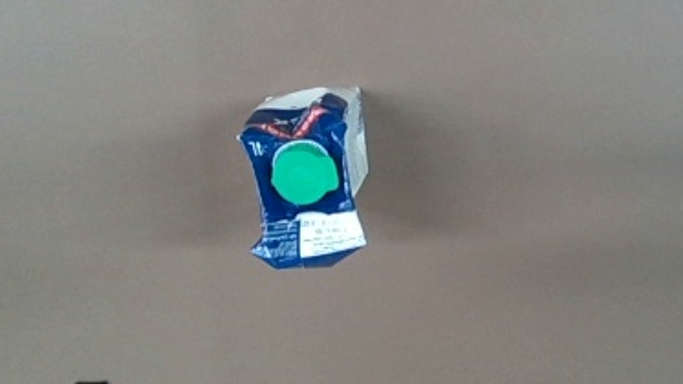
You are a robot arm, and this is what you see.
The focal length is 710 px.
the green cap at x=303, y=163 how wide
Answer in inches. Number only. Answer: 1.3
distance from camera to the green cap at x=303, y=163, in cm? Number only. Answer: 37.3
